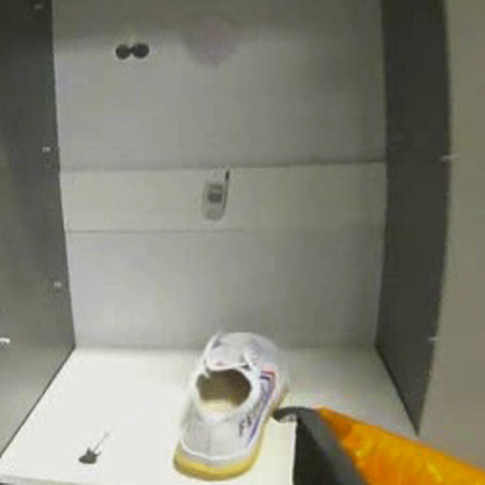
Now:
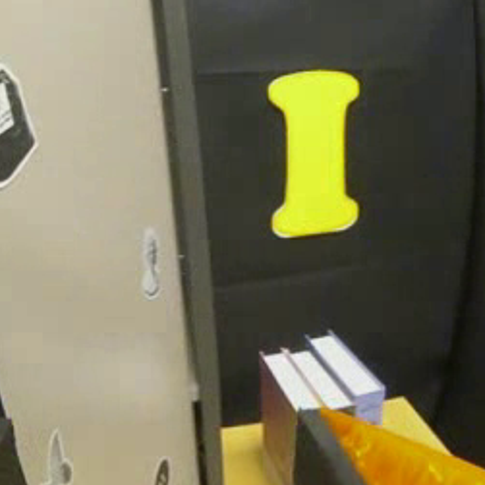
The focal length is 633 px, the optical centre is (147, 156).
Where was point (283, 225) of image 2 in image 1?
hidden
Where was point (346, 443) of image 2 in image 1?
on the gripper
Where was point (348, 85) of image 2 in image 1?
out of view
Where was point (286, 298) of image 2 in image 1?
hidden
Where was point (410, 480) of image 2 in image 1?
on the gripper
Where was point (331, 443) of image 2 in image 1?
on the gripper
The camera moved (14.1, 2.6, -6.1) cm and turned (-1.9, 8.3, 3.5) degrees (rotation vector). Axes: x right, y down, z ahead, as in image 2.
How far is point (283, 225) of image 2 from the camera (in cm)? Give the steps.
Same point in image 1: hidden, so can't triangulate
Depth: about 100.7 cm
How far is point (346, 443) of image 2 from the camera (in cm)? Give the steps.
Same point in image 1: it moves with the camera, so can't triangulate
Depth: about 12.4 cm
